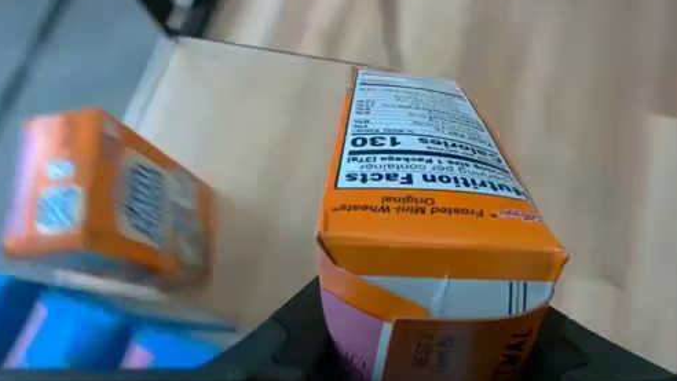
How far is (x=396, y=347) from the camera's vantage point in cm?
6.1

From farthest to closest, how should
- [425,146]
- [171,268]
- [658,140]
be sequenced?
1. [658,140]
2. [171,268]
3. [425,146]

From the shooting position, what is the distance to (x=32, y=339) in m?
0.19

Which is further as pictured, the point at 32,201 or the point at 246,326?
the point at 246,326

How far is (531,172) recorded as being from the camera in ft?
1.13

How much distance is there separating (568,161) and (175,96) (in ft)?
1.06

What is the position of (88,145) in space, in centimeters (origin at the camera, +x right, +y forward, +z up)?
(-12.0, 22.4, 2.2)

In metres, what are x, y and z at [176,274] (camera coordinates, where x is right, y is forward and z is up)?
(-0.100, 0.284, -0.053)

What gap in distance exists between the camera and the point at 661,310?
29.4 centimetres

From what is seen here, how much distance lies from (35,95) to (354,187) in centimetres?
195.3

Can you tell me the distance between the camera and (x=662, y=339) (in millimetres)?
288

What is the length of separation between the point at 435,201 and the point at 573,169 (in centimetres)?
32.3

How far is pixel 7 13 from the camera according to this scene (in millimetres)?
1835

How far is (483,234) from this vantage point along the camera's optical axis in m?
0.06

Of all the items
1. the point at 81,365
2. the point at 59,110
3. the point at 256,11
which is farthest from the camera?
the point at 59,110

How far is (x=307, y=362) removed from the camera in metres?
0.06

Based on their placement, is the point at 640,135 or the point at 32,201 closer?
the point at 32,201

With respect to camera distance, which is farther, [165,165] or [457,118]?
[165,165]

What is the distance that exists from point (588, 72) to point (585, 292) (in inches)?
7.36

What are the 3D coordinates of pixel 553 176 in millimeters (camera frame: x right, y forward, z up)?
(171, 341, 11)

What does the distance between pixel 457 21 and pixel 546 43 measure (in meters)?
0.08

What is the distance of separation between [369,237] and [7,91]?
2059mm

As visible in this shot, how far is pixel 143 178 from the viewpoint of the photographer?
0.26 m
